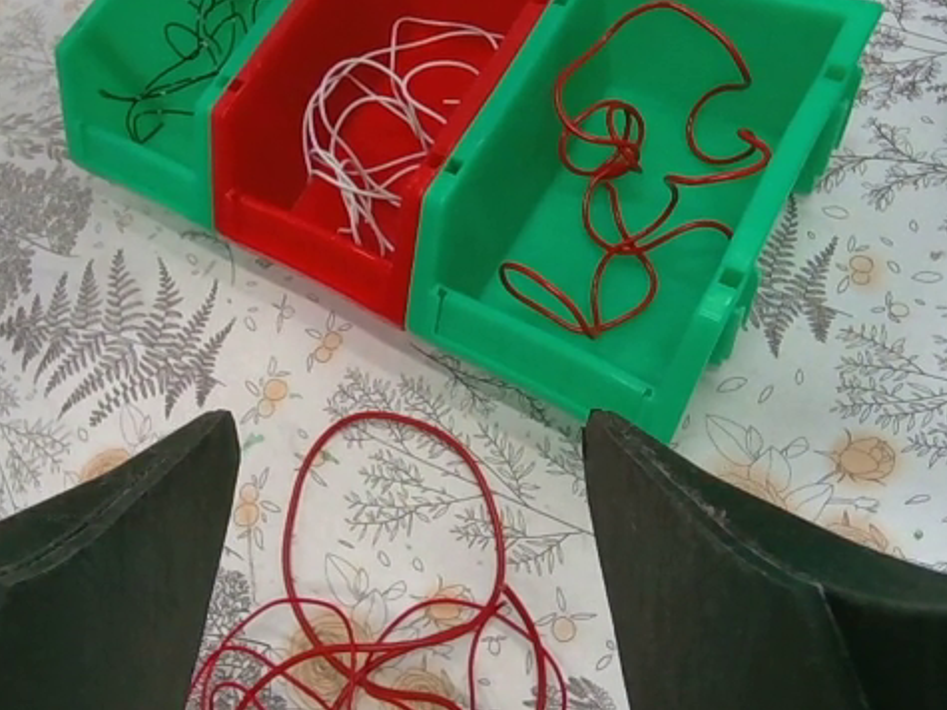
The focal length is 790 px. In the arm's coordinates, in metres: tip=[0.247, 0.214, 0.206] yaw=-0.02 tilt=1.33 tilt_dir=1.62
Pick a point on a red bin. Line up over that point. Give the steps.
Red bin: at (306, 224)
Going straight down, the gripper lands at: (552, 578)
Offset right in the picture ≈ -0.094 m
Offset up in the picture ≈ 0.154 m
Picture right, in the arm's axes = (cos(yaw), sin(yaw)) = (cos(-0.02), sin(-0.02)) = (1.000, -0.020)
Picture up, in the arm's axes = (-sin(yaw), cos(yaw)) = (0.020, 1.000)
Move = offset right × picture right + offset up × picture up = -0.094 × (1.000, -0.020) + 0.154 × (0.020, 1.000) = (-0.091, 0.156) m
New position = tip + move = (0.247, 0.214) + (-0.091, 0.156) = (0.156, 0.370) m
Length of the move = √((-0.091)² + 0.156²) = 0.181 m
Already lined up (within 0.02 m)? 0.181 ≥ 0.02, so no
